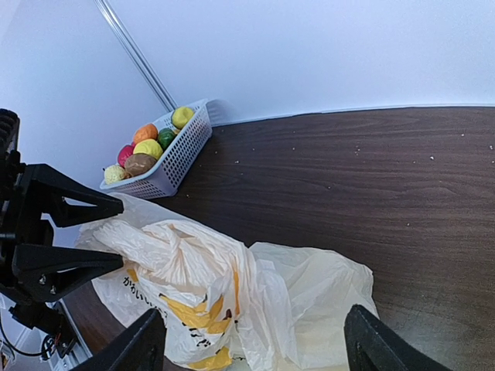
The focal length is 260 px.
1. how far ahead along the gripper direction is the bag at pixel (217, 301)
around 3.9 centimetres
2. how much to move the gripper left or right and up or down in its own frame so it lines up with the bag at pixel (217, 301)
2.1 centimetres to the left; 3.1 centimetres down
